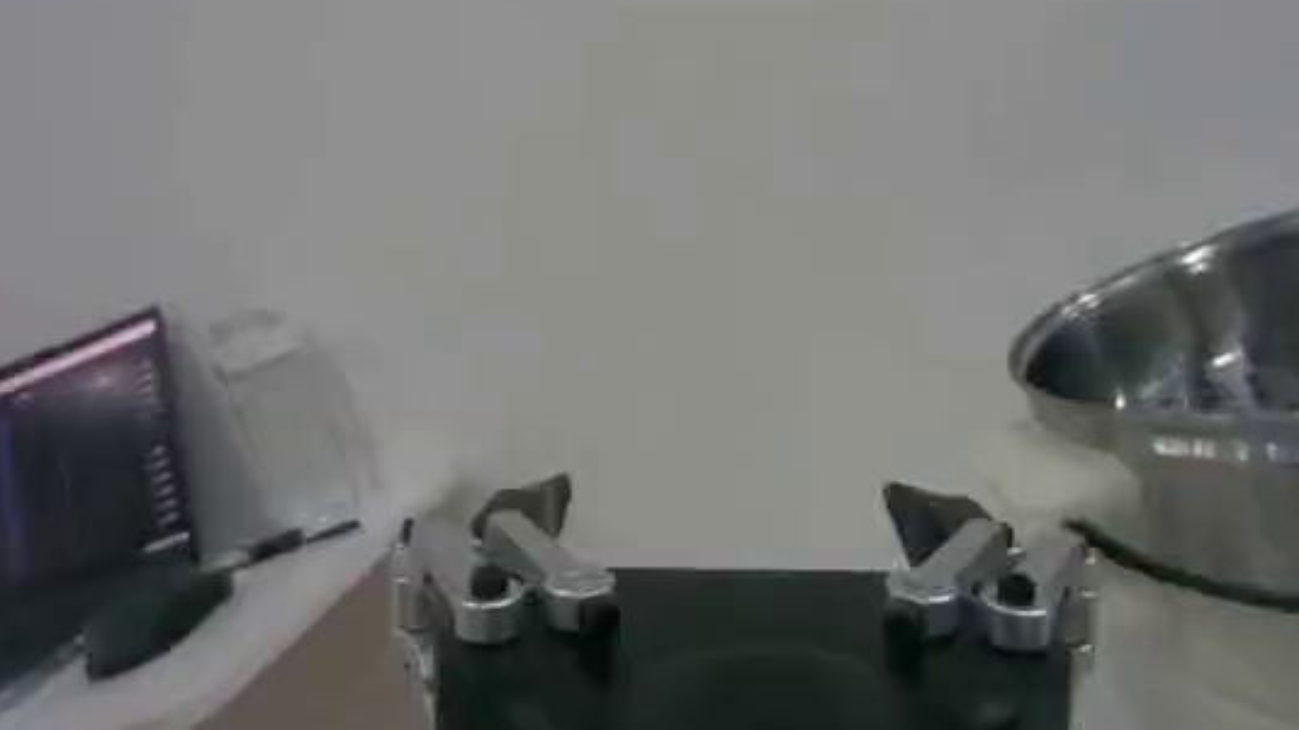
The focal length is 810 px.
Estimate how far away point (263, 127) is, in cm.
76.3
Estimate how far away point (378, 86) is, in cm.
74.1
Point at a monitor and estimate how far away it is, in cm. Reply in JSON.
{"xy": [49, 453], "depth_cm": 80.4}
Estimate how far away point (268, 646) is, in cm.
48.9
